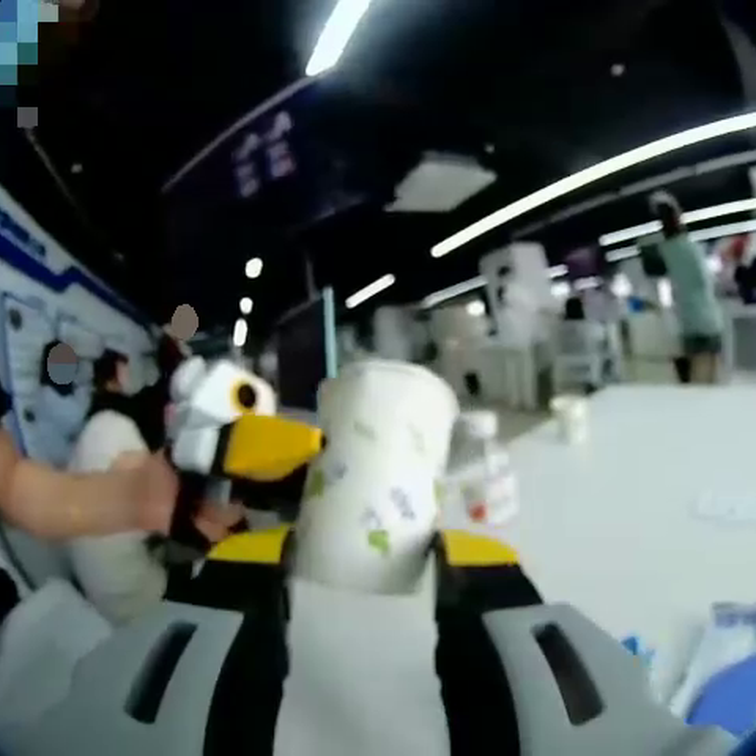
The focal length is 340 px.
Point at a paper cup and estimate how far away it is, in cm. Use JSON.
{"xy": [386, 413], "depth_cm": 11.8}
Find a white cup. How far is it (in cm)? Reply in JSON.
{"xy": [569, 408], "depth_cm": 56.0}
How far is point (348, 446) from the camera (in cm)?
11.6
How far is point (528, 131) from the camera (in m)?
2.111
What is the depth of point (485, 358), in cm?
401.1
